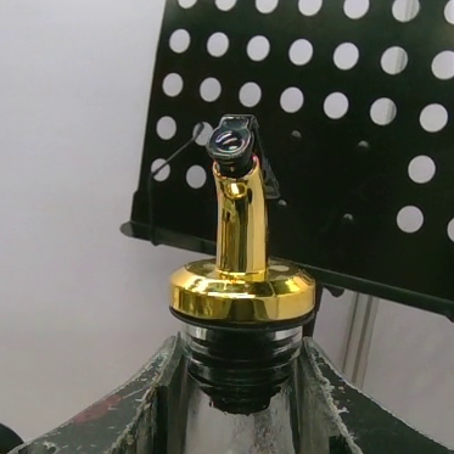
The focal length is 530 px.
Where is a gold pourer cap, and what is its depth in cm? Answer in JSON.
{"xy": [239, 290], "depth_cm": 11.9}
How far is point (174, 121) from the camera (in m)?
0.53
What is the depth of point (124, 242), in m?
0.68
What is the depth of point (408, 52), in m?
0.44
